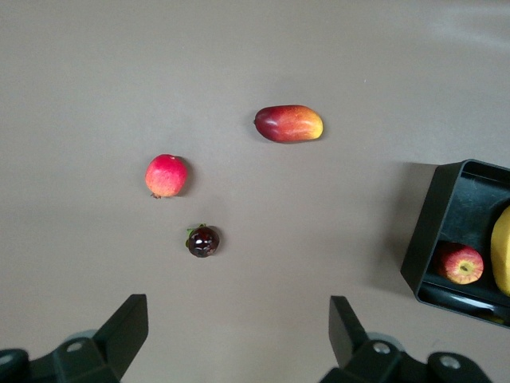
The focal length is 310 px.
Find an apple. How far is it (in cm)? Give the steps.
Location: (463, 263)
Opposite edges: (453, 282), (464, 244)
Size in the image = √((464 − 453)² + (282 − 244)²) = 40 px
Physical size ≈ 6.7 cm
Depth = focal length × physical size / size in the image = 310 × 6.7 / 40 = 51.9 cm
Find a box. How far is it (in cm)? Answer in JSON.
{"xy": [422, 239], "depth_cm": 54.1}
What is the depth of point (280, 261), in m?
0.621
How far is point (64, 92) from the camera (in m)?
0.627
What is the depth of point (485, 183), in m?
0.564
